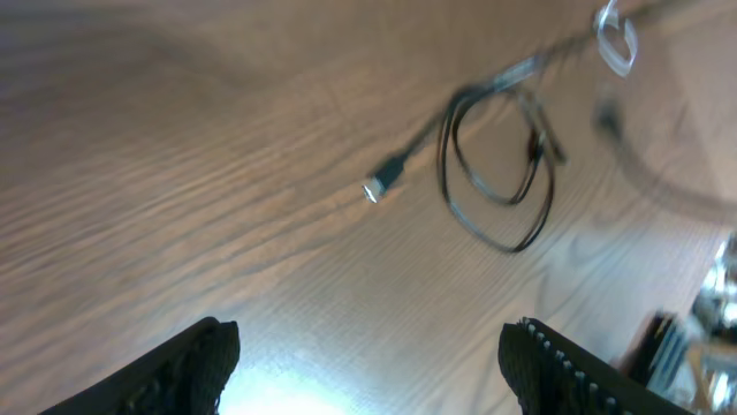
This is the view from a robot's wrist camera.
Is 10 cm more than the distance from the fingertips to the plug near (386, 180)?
No.

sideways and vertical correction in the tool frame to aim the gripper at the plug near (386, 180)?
Right by 1.4 cm, then down by 5.3 cm.

